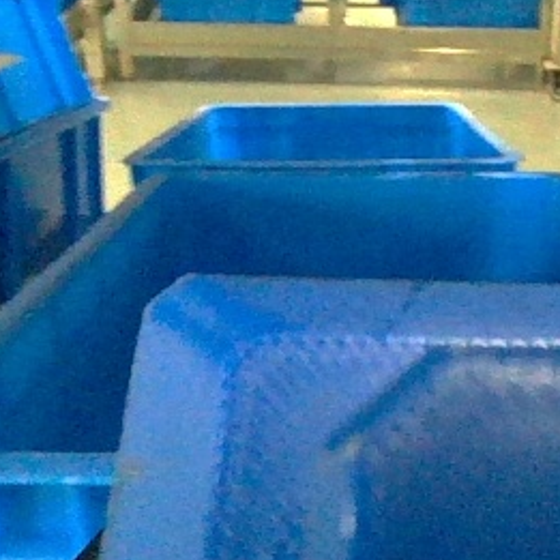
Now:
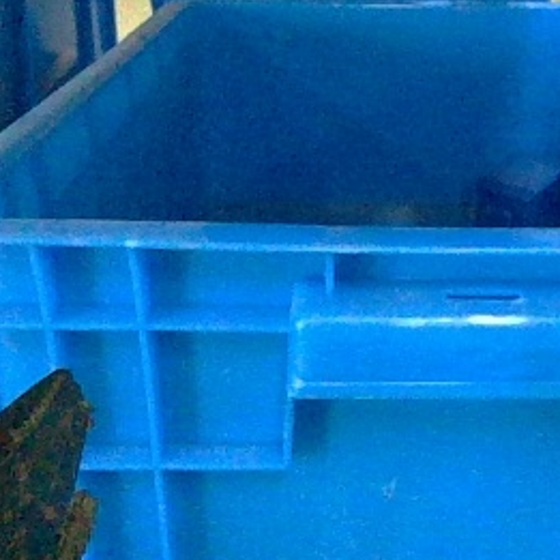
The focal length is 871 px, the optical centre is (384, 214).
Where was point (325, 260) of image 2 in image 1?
hidden
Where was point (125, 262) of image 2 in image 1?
[66, 497]
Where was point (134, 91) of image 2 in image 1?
[104, 277]
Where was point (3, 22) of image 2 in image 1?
out of view
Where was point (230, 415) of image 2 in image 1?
out of view
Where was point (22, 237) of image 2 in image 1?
out of view
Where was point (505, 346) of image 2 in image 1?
out of view
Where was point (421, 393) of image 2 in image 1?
out of view
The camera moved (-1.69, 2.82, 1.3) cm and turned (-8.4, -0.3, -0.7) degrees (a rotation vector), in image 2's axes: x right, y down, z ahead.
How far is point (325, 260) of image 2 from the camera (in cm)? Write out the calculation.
Same point in image 1: hidden, so can't triangulate
Depth ~ 23.2 cm
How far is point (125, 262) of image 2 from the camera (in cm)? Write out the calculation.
Same point in image 1: (66, 497)
Lens distortion: small
Without the rotation = (66, 497) rotated by (8.4, 0.3, 0.7) degrees = (80, 357)
Disparity in y = 357 - 262 = 95 px
Pixels from centre = 357 - 214 = 143 px
Depth = (focal length * move down - pixels from centre * move ahead) / disparity = (871 * 2.82 - 143 * 1.3) / 95 = (2456.22 - 185.9) / 95 = 2270.32 / 95 = 23.9 cm
